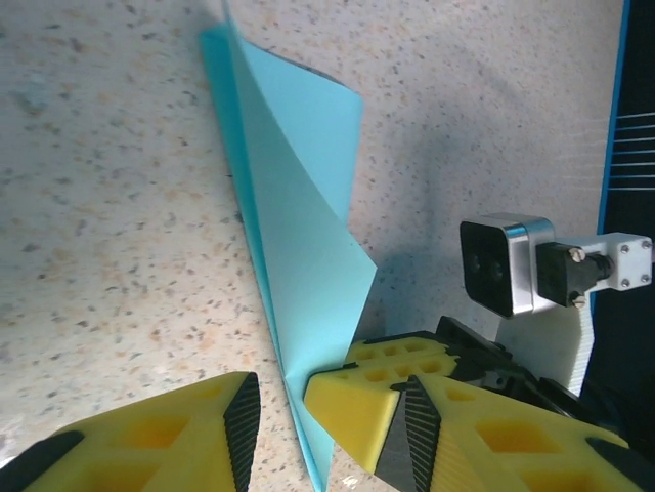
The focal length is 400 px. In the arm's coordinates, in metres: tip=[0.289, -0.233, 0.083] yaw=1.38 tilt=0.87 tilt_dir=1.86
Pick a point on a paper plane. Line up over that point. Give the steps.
Paper plane: pixel (298, 227)
Spot straight below the gripper: (187, 325)
Offset right in the picture ≈ 0.039 m
Offset up in the picture ≈ 0.034 m
Picture right, in the arm's axes = (cos(yaw), sin(yaw)) = (cos(1.38), sin(1.38)) = (0.190, 0.982)
Picture up, in the arm's axes = (-sin(yaw), cos(yaw)) = (-0.982, 0.190)
Move = offset right * picture right + offset up * picture up = 0.039 * (0.190, 0.982) + 0.034 * (-0.982, 0.190) = (-0.026, 0.045) m
Target = tip + move = (0.289, -0.233) + (-0.026, 0.045) = (0.263, -0.188) m
Length of the move = sqrt((-0.026)^2 + 0.045^2) = 0.052 m
Lined up before moving (within 0.02 m)? 0.052 >= 0.02, so no
